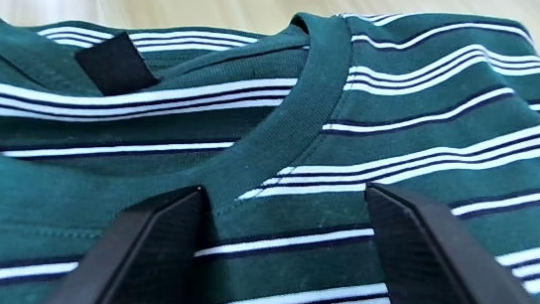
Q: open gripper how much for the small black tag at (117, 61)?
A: 1.9 centimeters
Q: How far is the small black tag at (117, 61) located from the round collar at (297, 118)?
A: 6.8 centimeters
